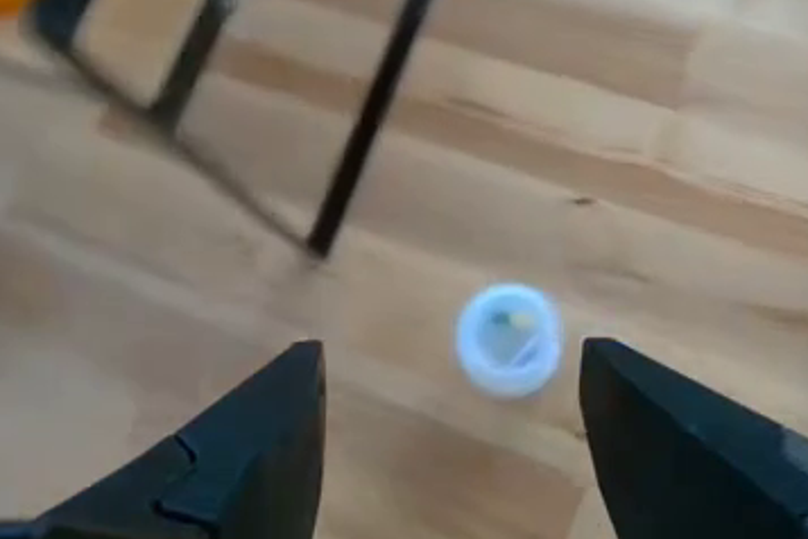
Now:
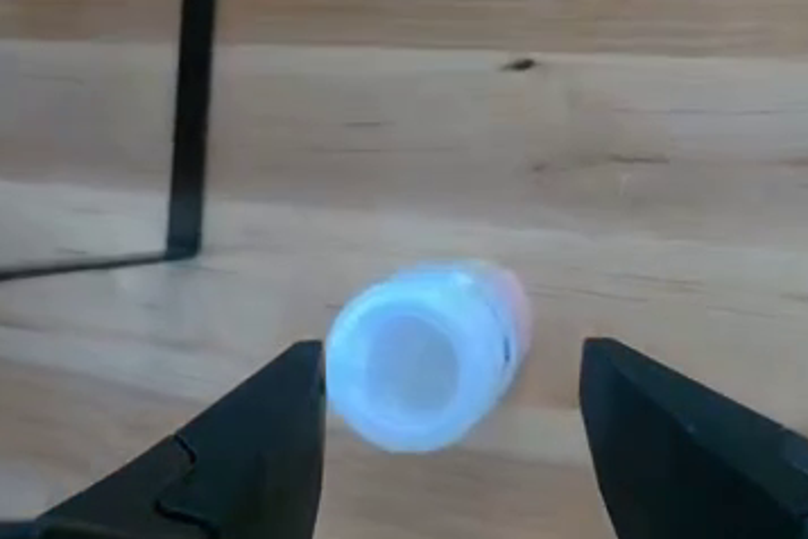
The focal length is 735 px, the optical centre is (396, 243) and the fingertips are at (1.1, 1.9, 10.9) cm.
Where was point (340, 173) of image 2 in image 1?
[444, 233]
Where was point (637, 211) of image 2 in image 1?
[634, 310]
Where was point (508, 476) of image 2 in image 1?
[509, 465]
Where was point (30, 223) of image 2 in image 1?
[201, 202]
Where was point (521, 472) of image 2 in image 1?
[519, 463]
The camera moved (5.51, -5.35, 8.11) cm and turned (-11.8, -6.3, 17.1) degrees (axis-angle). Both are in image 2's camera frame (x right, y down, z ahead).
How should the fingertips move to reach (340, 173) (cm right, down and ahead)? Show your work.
Match in image 1: (444, 233)
Lens distortion: small
With the camera's turn undone = (444, 233) rotated by (11.8, 6.3, -17.1) degrees = (499, 53)
Disparity in x = 499 - 340 = 159 px
Pixels from centre = 499 - 396 = 103 px
Depth = (focal length × move right - pixels from centre × move ahead) / disparity = (735 × 5.51 - 103 × 8.11) / 159 = (4049.85 - 835.33) / 159 = 3214.52 / 159 = 20.2 cm
Right of the camera = (x - centre x) × depth / focal length = (340 - 396) × 20.2 / 735 = -1.5 cm
Down from the camera = (y - centre y) × depth / focal length = (173 - 243) × 20.2 / 735 = -1.9 cm
From the fingertips = (right, down, depth) - fingertips = (-1.5, -1.9, 20.2) - (1.1, 1.9, 10.9) = (-2.6, -3.8, 9.3) cm
Between the fingers? no
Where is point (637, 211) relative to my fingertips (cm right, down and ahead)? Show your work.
Match in image 1: (634, 310)
Lens distortion: small
With the camera's turn undone = (634, 310) rotated by (11.8, 6.3, -17.1) degrees = (716, 70)
Disparity in y = 70 - 211 = -141 px
Pixels from centre = 70 - 243 = -173 px
Depth = (focal length × move down - pixels from centre × move ahead) / disparity = (735 × (-5.35) - (-173) × 8.11) / (-141) = (-3932.25 - (-1403.03)) / (-141) = -2529.22 / (-141) = 17.9 cm
Right of the camera = (x - centre x) × depth / focal length = (637 - 396) × 17.9 / 735 = 5.9 cm
Down from the camera = (y - centre y) × depth / focal length = (211 - 243) × 17.9 / 735 = -0.8 cm
From the fingertips = (right, down, depth) - fingertips = (5.9, -0.8, 17.9) - (1.1, 1.9, 10.9) = (4.8, -2.7, 7.0) cm
Between the fingers? no
